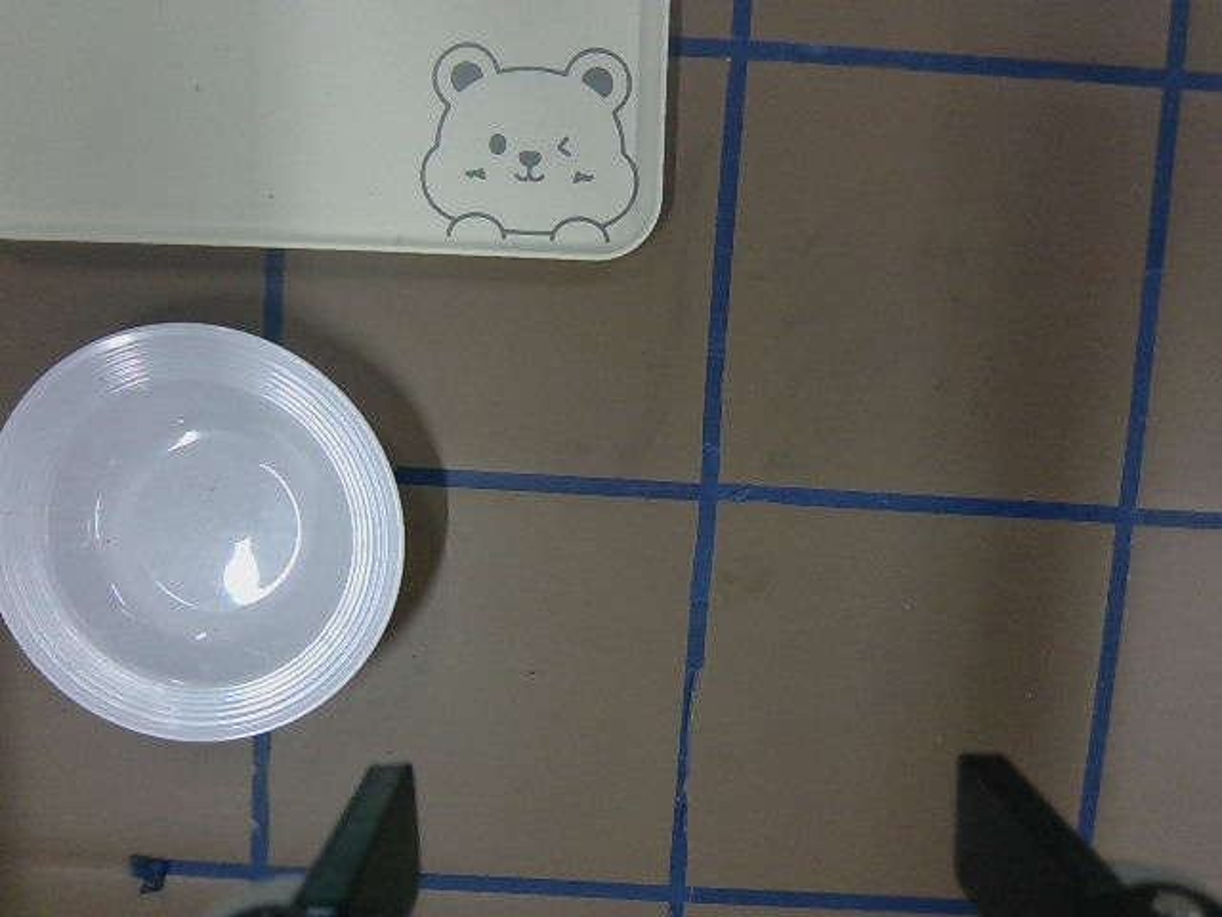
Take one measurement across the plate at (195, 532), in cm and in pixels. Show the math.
True span ≈ 22.4 cm
Edge pixels: (203, 325), (203, 742)
Span in pixels = 742 − 325 = 417 px
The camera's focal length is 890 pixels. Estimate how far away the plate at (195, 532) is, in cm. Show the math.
Distance from the camera = focal length × true span / span in pixels = 890 × 22.4 / 417 = 47.8 cm
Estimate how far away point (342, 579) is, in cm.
48.2
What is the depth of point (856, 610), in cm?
50.7
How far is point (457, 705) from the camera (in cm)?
51.0
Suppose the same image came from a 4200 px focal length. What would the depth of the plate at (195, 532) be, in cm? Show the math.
Distance from the camera = focal length × true span / span in pixels = 4200 × 22.4 / 417 = 225.6 cm
